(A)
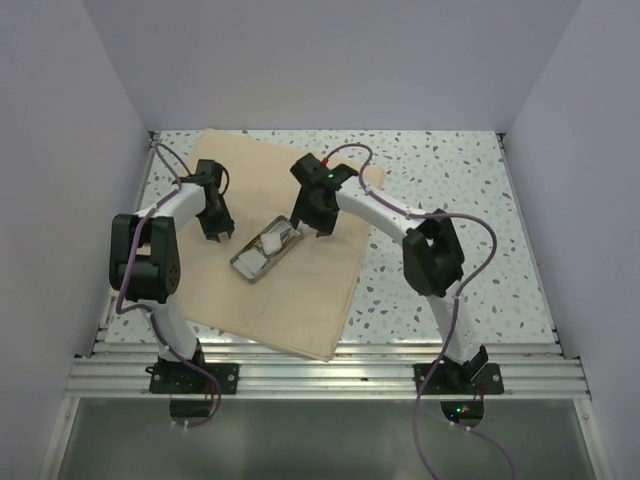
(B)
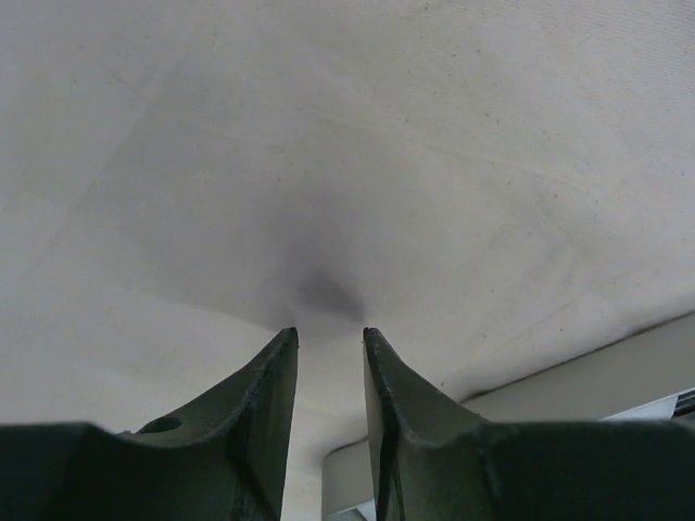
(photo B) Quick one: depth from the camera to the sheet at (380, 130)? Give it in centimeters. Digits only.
12.3
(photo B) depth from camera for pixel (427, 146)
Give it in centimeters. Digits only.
12.7
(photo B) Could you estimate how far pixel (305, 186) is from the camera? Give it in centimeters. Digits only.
13.1
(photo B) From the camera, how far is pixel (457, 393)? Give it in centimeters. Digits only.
18.3
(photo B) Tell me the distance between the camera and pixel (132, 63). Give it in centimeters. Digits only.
11.1
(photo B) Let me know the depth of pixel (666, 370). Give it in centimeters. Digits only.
16.0
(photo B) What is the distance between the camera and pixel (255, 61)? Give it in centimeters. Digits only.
11.2
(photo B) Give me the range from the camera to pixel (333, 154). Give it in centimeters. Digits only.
12.6
